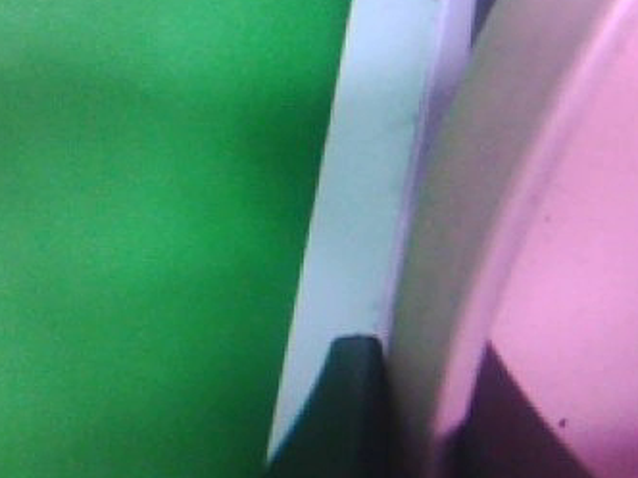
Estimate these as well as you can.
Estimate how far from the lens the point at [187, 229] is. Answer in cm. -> Approx. 19.3cm.
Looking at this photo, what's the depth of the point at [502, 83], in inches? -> Approx. 3.5in.
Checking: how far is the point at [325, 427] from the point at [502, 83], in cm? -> Approx. 3.6cm.
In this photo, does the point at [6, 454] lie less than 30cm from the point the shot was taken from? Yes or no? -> Yes.
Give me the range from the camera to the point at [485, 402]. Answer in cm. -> Approx. 9.8cm.
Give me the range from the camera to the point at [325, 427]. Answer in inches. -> Approx. 3.6in.
